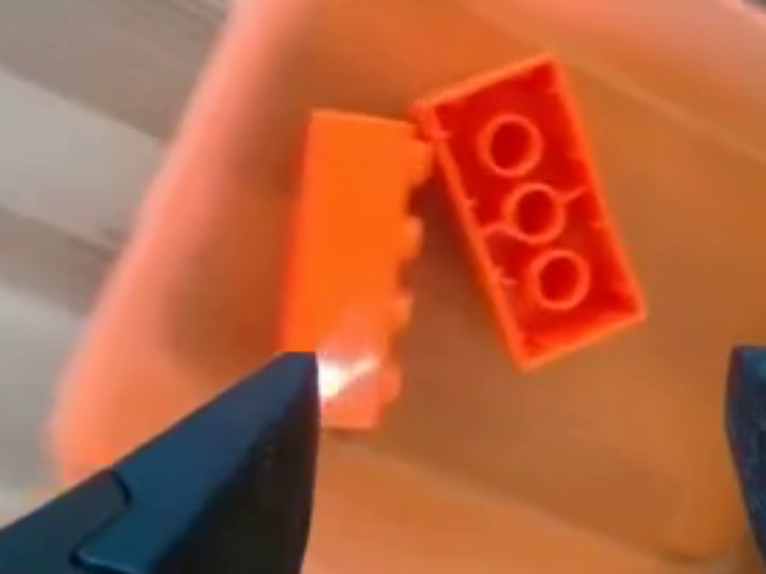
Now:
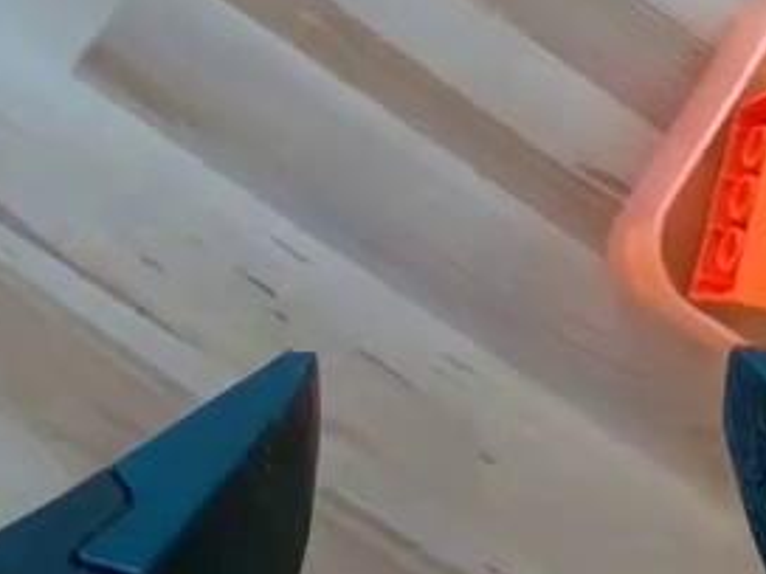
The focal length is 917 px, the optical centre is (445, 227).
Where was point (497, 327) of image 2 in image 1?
[21, 461]
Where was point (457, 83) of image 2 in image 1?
out of view
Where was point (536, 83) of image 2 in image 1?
[14, 125]
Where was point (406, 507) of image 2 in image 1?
out of view
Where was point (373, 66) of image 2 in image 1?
out of view
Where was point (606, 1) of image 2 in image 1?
out of view
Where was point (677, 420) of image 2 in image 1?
hidden
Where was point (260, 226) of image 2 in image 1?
out of view
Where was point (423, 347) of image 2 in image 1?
out of view
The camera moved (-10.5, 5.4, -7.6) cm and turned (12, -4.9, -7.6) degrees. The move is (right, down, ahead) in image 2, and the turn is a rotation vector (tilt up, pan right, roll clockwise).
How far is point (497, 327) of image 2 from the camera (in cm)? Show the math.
In image 1: (21, 461)
Lens distortion: small
Corrected for the turn = (21, 461) rotated by (-12, 4.9, 7.6) degrees = (46, 609)
Shift in x = 46 - 497 = -451 px
Pixels from centre = 46 - 445 = -399 px
Depth = (focal length · move right - pixels from centre · move ahead) / shift = (917 · (-10.5) - (-399) · (-7.6)) / (-451) = (-9628.5 - 3032.4) / (-451) = -12660.9 / (-451) = 28.1 cm
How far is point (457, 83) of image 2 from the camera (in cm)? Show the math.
In image 1: out of view, so can't triangulate
Depth by eye ≈ 28.2 cm
